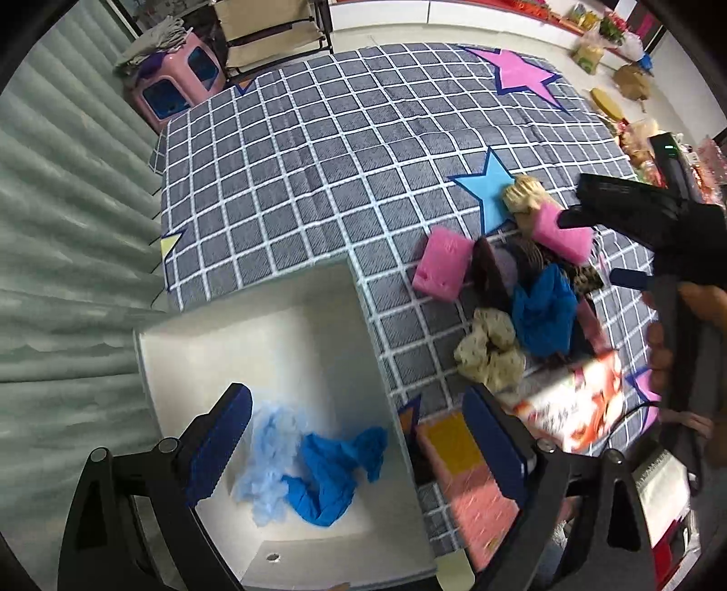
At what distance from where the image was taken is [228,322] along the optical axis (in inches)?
10.56

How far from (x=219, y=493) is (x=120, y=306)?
0.728m

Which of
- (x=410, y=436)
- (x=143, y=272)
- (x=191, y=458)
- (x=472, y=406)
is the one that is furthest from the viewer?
(x=143, y=272)

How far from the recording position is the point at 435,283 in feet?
0.840

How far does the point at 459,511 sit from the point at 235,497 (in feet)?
0.747

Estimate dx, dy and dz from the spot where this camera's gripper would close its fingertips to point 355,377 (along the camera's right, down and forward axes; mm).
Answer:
(-1, 30, 137)

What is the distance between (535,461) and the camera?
2.38 inches

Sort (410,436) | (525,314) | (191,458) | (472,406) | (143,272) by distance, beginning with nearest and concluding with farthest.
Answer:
(191,458), (472,406), (525,314), (410,436), (143,272)

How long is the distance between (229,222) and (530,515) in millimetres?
351

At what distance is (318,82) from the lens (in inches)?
12.08

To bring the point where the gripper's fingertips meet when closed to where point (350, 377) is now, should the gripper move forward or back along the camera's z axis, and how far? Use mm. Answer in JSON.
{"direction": "forward", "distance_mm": 137}

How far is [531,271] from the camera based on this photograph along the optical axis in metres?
0.226

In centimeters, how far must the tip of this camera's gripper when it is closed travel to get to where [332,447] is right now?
13.1

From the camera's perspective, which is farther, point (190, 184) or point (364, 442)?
point (190, 184)

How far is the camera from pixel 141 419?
60.7cm

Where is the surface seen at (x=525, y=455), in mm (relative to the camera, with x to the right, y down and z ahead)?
(49, 42, 63)

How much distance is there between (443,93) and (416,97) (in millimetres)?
45

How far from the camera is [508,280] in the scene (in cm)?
22.8

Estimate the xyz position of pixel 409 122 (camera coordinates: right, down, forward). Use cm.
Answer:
(6.8, -24.4, 30.0)

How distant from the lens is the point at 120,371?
1.813 ft

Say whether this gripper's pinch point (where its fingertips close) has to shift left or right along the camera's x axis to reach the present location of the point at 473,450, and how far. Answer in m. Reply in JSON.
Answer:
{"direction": "right", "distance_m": 0.081}

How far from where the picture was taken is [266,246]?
290 mm

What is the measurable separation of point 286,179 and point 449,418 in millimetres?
316

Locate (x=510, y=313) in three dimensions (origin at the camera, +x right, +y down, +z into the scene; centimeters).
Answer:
(14.2, 0.3, 23.1)

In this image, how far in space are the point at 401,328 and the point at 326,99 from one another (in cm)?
32.6

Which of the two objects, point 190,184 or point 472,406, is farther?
point 190,184
